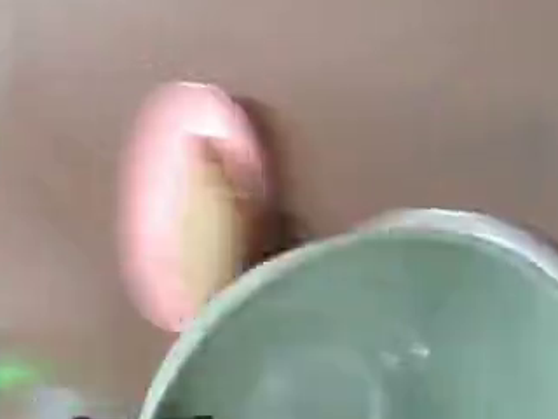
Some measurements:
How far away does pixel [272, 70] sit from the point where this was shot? 19 in.
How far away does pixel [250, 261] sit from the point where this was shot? 17 in.
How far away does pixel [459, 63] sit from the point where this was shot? 14 in.
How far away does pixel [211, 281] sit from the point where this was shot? 18 in.
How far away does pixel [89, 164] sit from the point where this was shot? 31 in.
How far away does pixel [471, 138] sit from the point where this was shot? 14 in.
